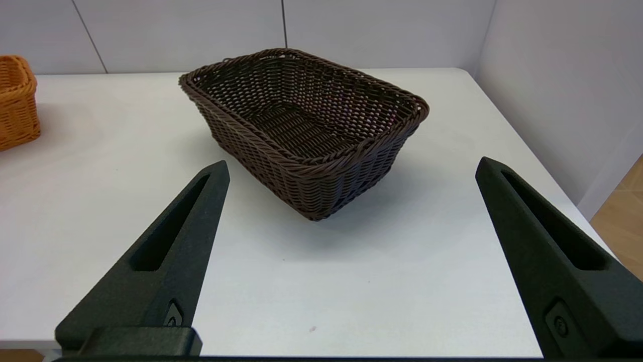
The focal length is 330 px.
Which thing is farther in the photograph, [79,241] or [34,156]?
[34,156]

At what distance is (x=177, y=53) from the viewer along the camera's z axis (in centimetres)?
70.7

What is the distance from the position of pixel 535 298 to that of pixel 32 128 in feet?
2.206

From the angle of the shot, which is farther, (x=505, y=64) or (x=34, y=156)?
(x=505, y=64)

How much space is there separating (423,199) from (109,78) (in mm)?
744

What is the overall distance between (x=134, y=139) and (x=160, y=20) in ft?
0.992

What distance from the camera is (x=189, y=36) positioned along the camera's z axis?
68.2 centimetres

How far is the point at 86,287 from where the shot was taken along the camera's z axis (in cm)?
30.3

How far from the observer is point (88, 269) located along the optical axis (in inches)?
12.59

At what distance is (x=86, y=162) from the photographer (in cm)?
47.0

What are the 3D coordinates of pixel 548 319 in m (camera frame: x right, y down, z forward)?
(0.057, 0.034, 0.081)

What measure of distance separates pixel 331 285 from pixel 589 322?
244 millimetres

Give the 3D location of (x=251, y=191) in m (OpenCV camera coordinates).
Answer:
(-0.088, 0.010, 0.406)

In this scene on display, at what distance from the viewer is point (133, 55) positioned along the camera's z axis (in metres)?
0.712

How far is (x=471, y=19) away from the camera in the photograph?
646 millimetres

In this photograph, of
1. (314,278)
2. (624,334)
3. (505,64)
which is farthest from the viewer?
(505,64)

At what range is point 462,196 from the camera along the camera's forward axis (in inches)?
15.26

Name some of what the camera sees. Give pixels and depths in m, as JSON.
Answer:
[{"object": "orange-tan basket", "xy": [18, 100], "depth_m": 0.470}, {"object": "dark brown basket", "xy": [301, 116], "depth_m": 0.521}]
